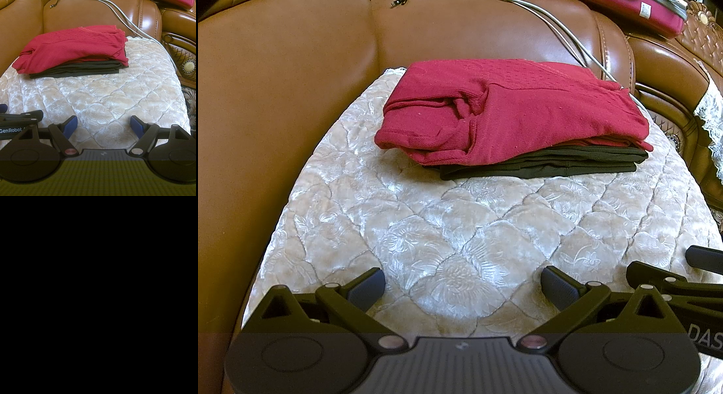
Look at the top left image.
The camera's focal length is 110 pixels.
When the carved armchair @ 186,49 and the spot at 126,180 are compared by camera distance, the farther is the carved armchair @ 186,49.
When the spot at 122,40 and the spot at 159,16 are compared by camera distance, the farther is the spot at 159,16.
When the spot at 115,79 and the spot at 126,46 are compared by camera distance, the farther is the spot at 126,46.
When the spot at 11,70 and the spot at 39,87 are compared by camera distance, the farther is the spot at 11,70.
